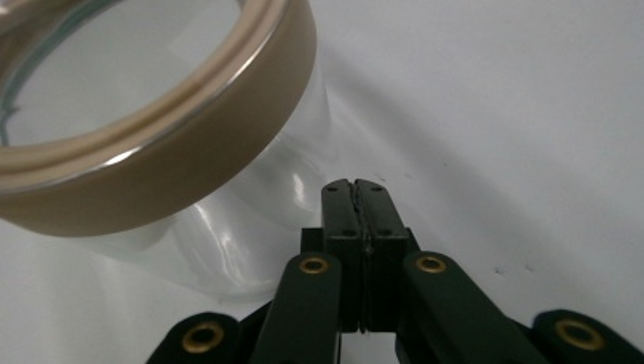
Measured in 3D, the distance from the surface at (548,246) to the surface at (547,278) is 11 millimetres.
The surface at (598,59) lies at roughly 151 millimetres from the camera.
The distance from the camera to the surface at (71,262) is 148 millimetres.
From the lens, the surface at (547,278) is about 115 millimetres away.
